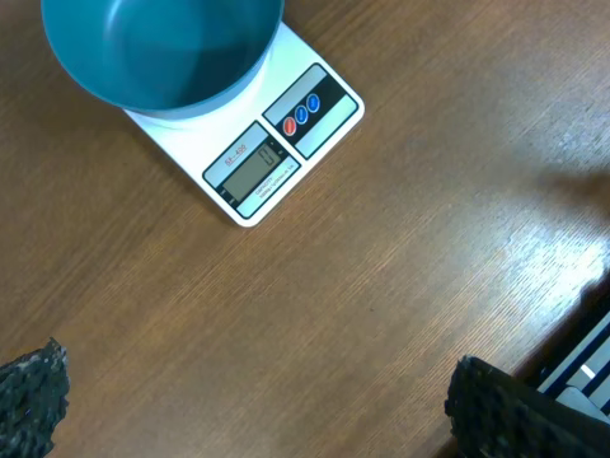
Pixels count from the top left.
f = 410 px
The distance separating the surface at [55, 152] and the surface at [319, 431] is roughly 34.3 cm.
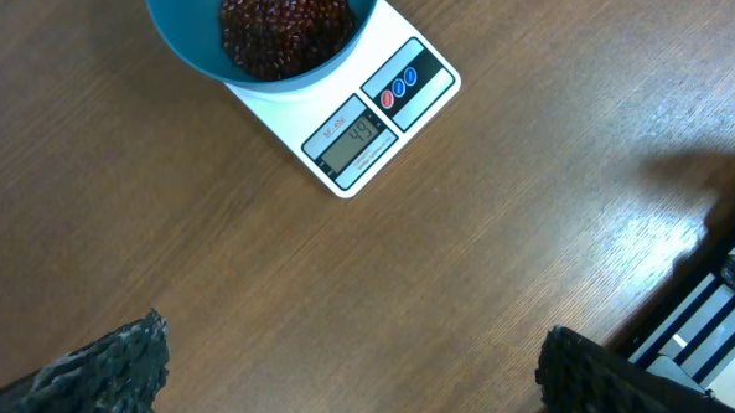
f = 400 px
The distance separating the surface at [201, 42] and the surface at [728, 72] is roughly 46.9 cm.
